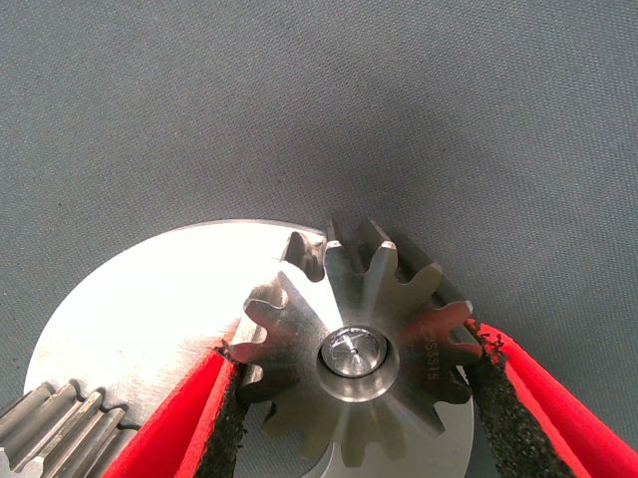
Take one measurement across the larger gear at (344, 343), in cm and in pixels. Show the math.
Actual size ~ 4.2 cm
Edge pixels: (261, 286), (433, 405)
Size in the image = sqrt((433 - 261)**2 + (405 - 286)**2) = 209 px
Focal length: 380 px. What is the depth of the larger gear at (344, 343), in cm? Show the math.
Distance from the camera = focal length * actual size / size in the image = 380 * 4.2 / 209 = 7.6 cm
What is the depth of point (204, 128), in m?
0.100
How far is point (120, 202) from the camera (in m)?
0.104
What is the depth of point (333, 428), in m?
0.078
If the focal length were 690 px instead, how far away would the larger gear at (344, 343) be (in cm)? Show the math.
Distance from the camera = focal length * actual size / size in the image = 690 * 4.2 / 209 = 13.9 cm
